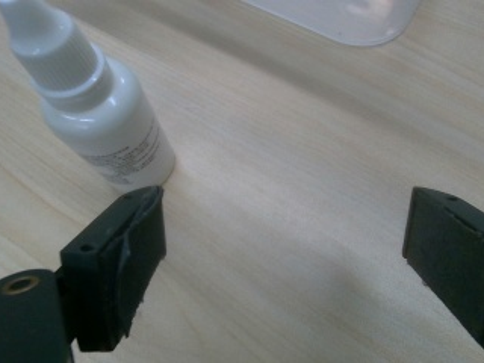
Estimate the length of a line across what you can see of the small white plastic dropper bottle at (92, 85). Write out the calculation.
Physical size ≈ 2.5 cm
Opposite edges: (43, 110), (127, 68)
Size in the image = √((127 - 43)² + (110 - 68)²) = 94 px
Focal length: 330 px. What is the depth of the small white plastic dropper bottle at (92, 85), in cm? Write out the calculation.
Distance from the camera = focal length × physical size / size in the image = 330 × 2.5 / 94 = 8.8 cm
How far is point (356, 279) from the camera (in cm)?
12.3
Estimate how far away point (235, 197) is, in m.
0.14
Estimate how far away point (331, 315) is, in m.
0.12
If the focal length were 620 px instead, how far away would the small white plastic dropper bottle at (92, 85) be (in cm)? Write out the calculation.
Distance from the camera = focal length × physical size / size in the image = 620 × 2.5 / 94 = 16.5 cm
